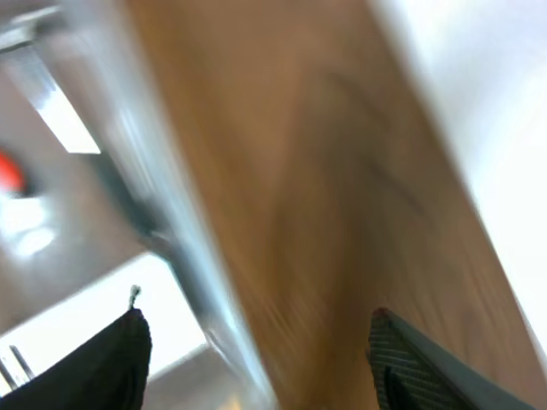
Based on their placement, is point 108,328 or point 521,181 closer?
point 108,328

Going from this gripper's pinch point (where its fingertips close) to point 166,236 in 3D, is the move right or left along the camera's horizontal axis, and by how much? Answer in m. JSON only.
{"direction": "left", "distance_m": 0.084}

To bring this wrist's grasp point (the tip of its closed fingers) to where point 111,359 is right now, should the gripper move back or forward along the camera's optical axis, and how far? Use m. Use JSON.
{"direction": "back", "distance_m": 0.026}

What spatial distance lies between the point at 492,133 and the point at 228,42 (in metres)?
0.262

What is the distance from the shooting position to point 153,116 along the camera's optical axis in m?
0.294

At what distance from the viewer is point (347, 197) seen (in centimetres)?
37.4

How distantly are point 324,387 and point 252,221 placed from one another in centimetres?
18.6

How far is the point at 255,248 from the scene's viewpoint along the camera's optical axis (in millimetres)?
336

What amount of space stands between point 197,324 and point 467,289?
1.074ft

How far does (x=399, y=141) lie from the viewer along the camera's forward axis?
0.399 m

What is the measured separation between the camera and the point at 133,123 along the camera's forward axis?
288 millimetres

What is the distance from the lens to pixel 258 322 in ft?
1.113

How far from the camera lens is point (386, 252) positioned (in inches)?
15.64

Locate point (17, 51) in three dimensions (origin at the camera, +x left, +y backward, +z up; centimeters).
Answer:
(18.3, -25.3, 11.0)

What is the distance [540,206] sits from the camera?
1.200 ft

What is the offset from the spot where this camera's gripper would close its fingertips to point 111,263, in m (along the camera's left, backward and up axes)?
(0.123, -0.190, -0.012)

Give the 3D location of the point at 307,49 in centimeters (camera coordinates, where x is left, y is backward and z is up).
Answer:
(-3.1, -34.9, 14.7)

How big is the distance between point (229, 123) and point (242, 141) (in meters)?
0.019

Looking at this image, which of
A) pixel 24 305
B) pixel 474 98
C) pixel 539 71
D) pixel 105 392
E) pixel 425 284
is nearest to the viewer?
pixel 105 392

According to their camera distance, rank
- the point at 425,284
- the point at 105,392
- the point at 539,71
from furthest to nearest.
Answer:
the point at 425,284
the point at 539,71
the point at 105,392

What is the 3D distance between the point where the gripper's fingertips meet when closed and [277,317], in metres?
0.262

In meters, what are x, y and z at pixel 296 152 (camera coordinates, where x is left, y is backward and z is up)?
(-0.022, -0.349, 0.050)

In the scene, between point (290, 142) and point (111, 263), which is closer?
point (111, 263)

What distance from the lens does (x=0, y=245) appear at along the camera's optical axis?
0.254m

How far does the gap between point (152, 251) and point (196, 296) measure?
2.17 inches

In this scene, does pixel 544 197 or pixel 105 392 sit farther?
pixel 544 197

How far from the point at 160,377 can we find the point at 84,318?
8.2 cm
